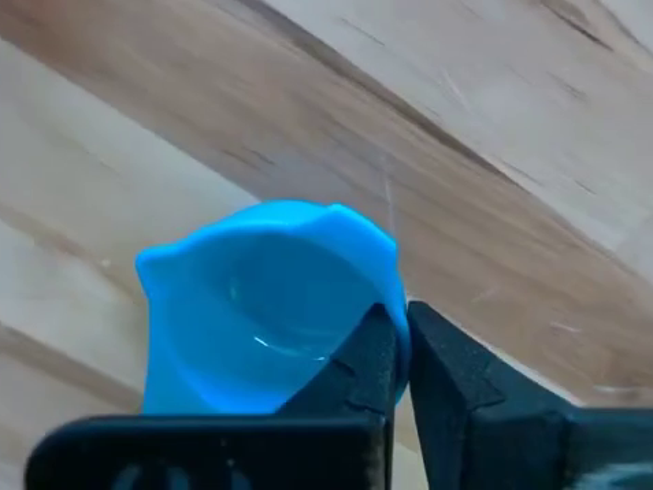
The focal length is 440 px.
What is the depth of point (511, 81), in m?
0.110
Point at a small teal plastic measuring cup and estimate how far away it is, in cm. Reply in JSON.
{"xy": [264, 286], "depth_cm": 12.2}
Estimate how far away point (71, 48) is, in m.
0.110
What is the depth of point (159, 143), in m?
0.119
